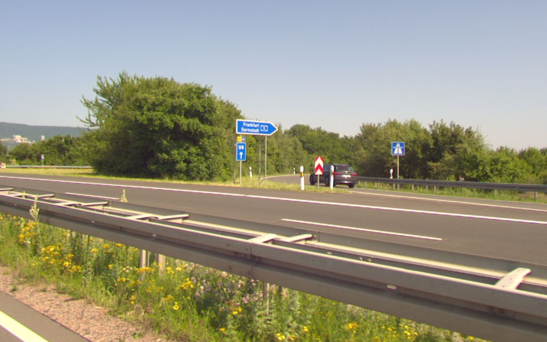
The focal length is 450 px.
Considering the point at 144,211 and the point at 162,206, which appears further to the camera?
the point at 162,206

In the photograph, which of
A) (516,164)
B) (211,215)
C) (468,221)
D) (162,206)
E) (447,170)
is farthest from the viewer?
(447,170)

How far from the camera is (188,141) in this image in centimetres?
3257

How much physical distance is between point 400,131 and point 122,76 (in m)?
29.3

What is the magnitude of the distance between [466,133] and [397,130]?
7944 millimetres

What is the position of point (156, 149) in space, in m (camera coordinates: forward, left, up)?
(30.42, 7.89, 1.39)

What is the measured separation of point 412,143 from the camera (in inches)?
1433

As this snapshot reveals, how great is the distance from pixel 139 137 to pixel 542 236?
26.2 m

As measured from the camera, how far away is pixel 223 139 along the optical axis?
32427mm

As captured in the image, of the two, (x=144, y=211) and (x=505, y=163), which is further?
(x=505, y=163)

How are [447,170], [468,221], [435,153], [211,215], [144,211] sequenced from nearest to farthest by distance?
[468,221], [211,215], [144,211], [447,170], [435,153]

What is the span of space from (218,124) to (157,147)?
469 cm

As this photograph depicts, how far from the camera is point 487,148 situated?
92.2 feet

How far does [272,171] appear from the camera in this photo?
219ft

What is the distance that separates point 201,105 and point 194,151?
3089 mm

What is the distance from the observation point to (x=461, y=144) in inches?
1239

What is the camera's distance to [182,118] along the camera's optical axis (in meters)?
31.5

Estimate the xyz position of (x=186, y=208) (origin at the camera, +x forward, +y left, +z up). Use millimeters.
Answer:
(13916, 2657, -1113)

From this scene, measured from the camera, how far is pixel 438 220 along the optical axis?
1102cm

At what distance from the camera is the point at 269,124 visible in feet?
79.9

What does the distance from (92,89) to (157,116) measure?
2271cm

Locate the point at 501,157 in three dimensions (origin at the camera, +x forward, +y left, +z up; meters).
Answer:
(27.85, -14.12, 0.82)

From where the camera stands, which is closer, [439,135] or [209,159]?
[209,159]
